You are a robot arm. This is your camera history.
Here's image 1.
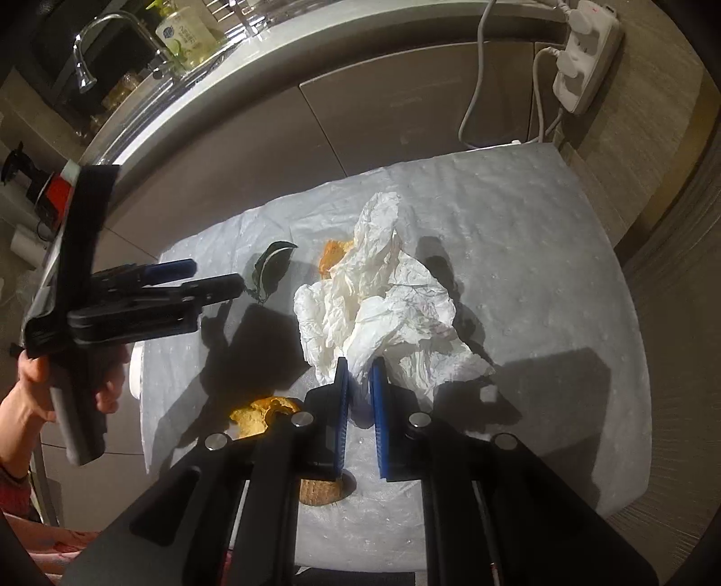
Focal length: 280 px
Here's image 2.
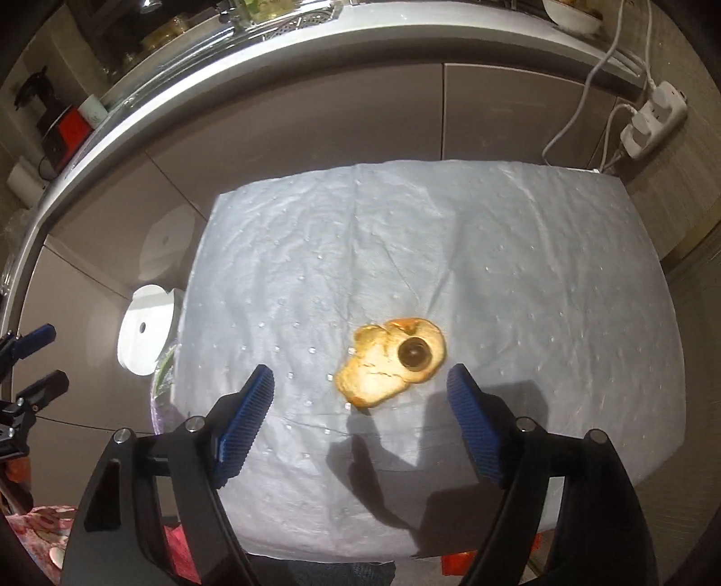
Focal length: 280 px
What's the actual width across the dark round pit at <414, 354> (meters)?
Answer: Approximately 0.023 meters.
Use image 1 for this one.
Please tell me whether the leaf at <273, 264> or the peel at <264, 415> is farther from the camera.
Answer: I think the leaf.
